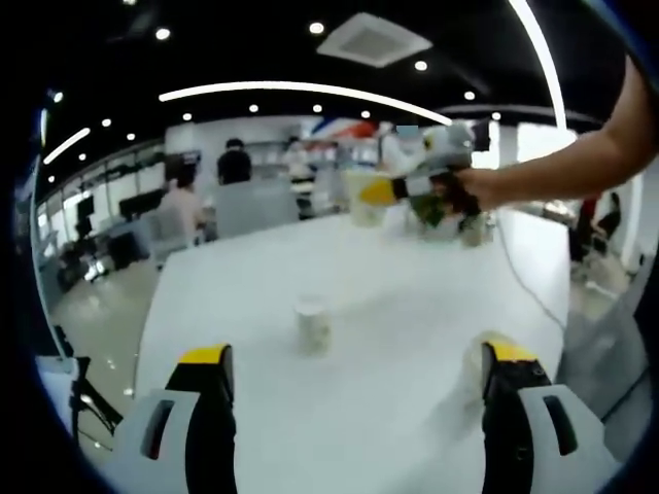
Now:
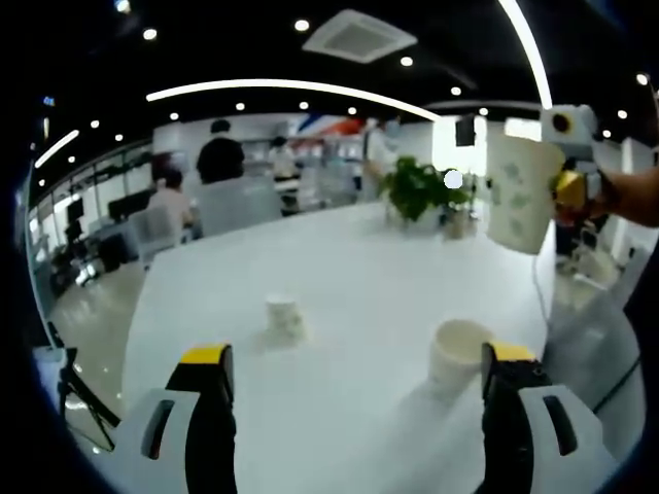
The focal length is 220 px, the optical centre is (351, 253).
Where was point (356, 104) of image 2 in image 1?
[370, 107]
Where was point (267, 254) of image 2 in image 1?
[285, 258]
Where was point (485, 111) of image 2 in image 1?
[498, 116]
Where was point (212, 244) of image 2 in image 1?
[227, 246]
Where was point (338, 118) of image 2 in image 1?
[351, 121]
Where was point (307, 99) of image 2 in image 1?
[320, 102]
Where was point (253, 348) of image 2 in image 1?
[276, 354]
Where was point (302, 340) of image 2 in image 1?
[326, 349]
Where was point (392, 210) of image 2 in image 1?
[411, 216]
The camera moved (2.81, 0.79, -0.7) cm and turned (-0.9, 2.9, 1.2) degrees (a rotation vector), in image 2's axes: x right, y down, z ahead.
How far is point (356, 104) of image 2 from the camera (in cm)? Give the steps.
Match in image 1: (370, 107)
Lens distortion: too large to triangulate
Depth ≈ 511.6 cm
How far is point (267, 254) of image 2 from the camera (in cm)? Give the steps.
Match in image 1: (285, 258)
Lens distortion: small
With the camera's turn undone = (285, 258) rotated by (0.9, -2.9, -1.2) degrees = (273, 256)
Parallax in x = 273 − 267 = 6 px, too small to triangulate
Depth ≈ 69.6 cm
